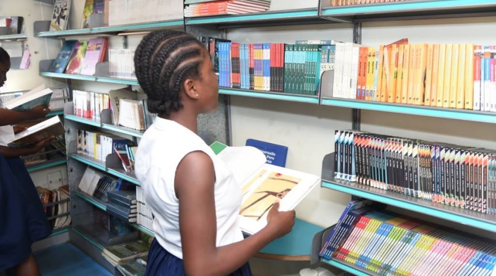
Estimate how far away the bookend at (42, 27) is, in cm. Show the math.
Endpoints: (33, 26), (50, 26)
Real size ≈ 15.5 cm
Size in the image = 50 - 33 = 17 px
Focal length ≈ 410 px
Distance from the camera = focal length · real size / size in the image = 410 · 15.5 / 17 = 373.8 cm
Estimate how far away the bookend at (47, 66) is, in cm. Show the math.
Endpoints: (39, 62), (53, 62)
Real size ≈ 13.8 cm
Size in the image = 53 - 39 = 14 px
Distance from the camera = focal length · real size / size in the image = 410 · 13.8 / 14 = 404.1 cm
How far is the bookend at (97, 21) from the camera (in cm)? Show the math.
Endpoints: (88, 20), (104, 20)
Real size ≈ 12.4 cm
Size in the image = 104 - 88 = 16 px
Distance from the camera = focal length · real size / size in the image = 410 · 12.4 / 16 = 317.8 cm
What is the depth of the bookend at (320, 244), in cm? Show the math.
Endpoints: (330, 225), (312, 264)
Real size ≈ 20.3 cm
Size in the image = √((330 - 312)² + (264 - 225)²) = 43 px
Distance from the camera = focal length · real size / size in the image = 410 · 20.3 / 43 = 193.6 cm
